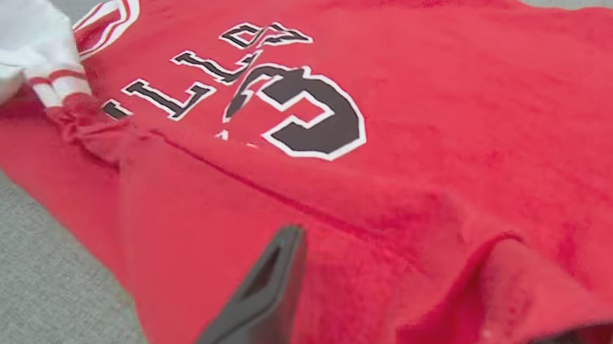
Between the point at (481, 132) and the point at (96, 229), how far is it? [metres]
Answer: 0.16
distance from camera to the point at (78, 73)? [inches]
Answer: 10
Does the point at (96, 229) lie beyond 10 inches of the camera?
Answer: No.
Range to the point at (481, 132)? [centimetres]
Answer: 17
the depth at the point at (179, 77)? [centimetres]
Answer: 27
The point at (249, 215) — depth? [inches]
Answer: 7
